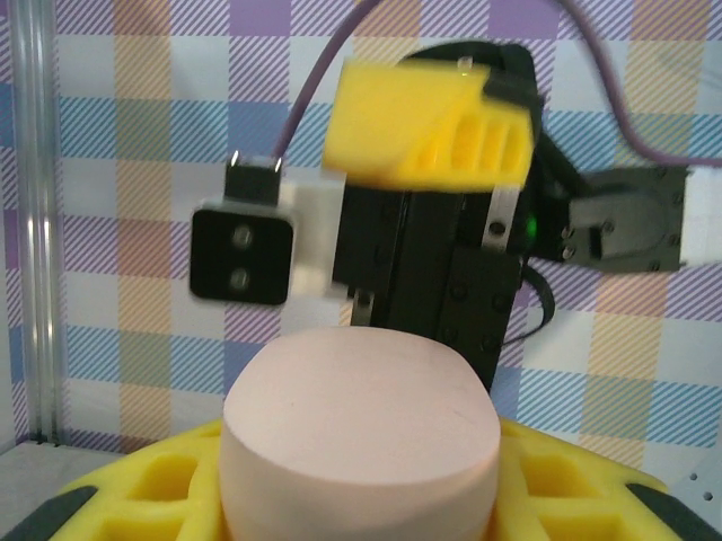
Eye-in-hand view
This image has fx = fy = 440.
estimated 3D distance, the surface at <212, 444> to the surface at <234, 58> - 653mm
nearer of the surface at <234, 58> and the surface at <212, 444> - The surface at <212, 444>
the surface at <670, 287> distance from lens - 583mm
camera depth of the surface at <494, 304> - 153mm
